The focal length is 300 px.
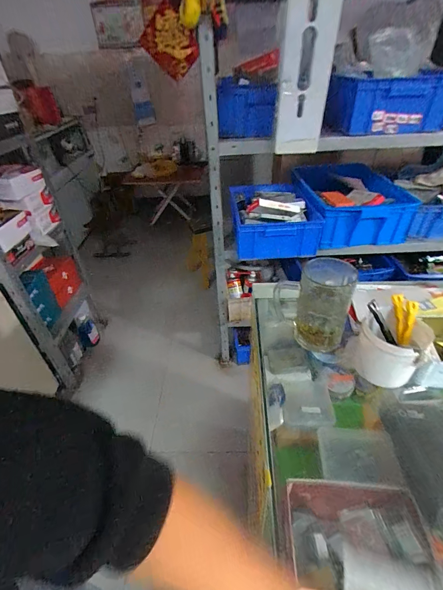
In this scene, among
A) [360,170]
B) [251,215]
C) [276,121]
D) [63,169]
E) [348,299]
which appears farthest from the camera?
[63,169]

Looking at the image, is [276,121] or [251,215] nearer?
[276,121]

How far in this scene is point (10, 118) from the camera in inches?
39.60

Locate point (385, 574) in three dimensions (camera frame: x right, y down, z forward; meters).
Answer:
(0.156, 0.265, 0.284)

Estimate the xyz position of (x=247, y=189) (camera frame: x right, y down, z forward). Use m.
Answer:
(0.107, -0.432, 1.221)

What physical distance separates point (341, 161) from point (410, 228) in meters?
0.445

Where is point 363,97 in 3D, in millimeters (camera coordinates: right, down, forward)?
(400, -556, 845)

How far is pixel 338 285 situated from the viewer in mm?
460

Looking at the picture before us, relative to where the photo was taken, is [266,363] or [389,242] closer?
[266,363]

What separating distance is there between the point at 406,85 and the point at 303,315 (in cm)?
79.3

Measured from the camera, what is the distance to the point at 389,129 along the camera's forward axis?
0.914 metres

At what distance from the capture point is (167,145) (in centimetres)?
264.6

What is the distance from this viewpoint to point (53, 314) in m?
1.355

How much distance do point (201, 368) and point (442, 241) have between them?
1266mm

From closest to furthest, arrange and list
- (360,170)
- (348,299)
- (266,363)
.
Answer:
(348,299) < (266,363) < (360,170)

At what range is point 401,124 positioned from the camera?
902 millimetres

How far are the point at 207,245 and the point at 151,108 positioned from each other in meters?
0.958

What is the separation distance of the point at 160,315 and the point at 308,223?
1217 millimetres

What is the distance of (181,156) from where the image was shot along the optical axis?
257.3 cm

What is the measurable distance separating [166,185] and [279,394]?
2505 millimetres

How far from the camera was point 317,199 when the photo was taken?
122.6 centimetres

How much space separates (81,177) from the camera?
8.080 feet
